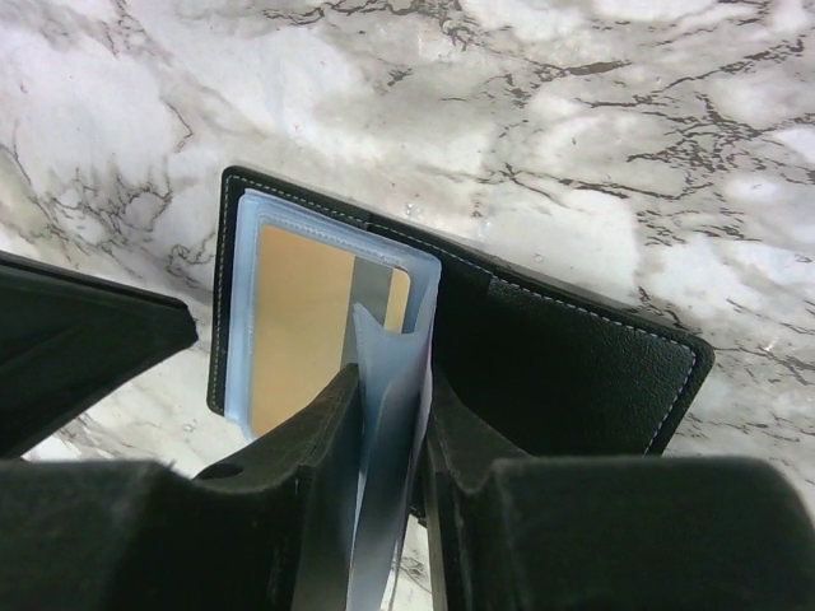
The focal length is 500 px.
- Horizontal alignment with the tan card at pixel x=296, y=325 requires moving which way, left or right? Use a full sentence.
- Relative to the end effector, the tan card at pixel x=296, y=325 falls on the left.
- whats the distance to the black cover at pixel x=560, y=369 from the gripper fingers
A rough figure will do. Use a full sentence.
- The separation between the fingertips and the black cover at pixel x=560, y=369 measures 5 cm.
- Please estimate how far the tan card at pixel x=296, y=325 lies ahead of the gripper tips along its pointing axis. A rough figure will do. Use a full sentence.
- The approach depth from the fingertips to the tan card at pixel x=296, y=325 is about 3 cm.
